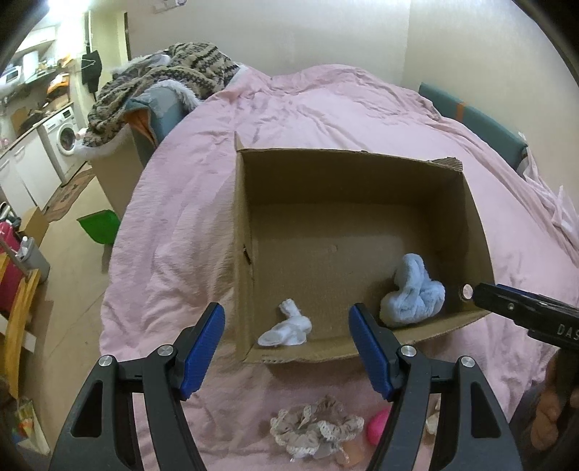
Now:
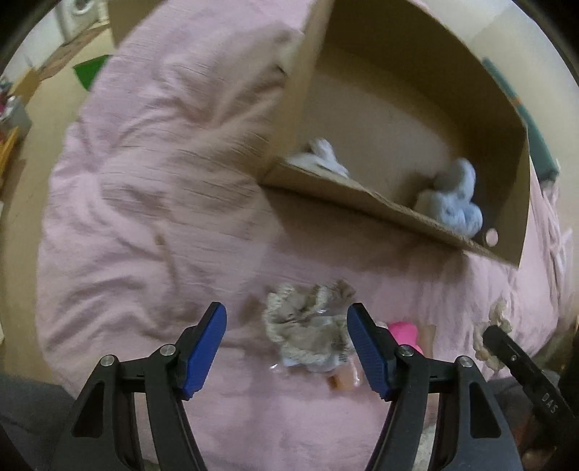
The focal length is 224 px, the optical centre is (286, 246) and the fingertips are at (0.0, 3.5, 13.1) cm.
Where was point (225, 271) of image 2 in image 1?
[241, 409]
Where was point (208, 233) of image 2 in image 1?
[224, 389]
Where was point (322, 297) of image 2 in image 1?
[308, 413]
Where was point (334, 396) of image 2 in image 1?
out of view
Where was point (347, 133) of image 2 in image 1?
[304, 285]
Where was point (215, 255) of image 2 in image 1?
[232, 401]
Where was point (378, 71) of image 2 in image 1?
[314, 209]
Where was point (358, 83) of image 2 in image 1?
[300, 232]
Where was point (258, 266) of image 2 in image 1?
[261, 402]
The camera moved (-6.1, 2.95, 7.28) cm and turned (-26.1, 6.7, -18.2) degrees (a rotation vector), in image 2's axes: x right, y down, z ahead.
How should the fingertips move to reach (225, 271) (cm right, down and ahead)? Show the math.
Match in image 1: (241, 409)
Lens distortion: too large to triangulate
Depth by eye ≈ 13.7 cm
Right of the camera ≈ -3.9 cm
Down from the camera ≈ 1.6 cm
From the fingertips = (right, down, depth) − fingertips = (-3.9, 1.6, 13.7) − (0.0, 3.5, 13.1) = (-3.9, -1.9, 0.6) cm
Would the fingertips close on that exact spot? maybe
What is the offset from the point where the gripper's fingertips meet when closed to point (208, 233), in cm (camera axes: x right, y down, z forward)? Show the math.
Match in image 1: (224, 389)
Lens distortion: too large to triangulate
Depth by eye ≈ 13.8 cm
Right of the camera ≈ -5.1 cm
Down from the camera ≈ -0.9 cm
From the fingertips = (right, down, depth) − fingertips = (-5.1, -0.9, 13.8) − (0.0, 3.5, 13.1) = (-5.1, -4.4, 0.7) cm
Would the fingertips close on that exact spot? no
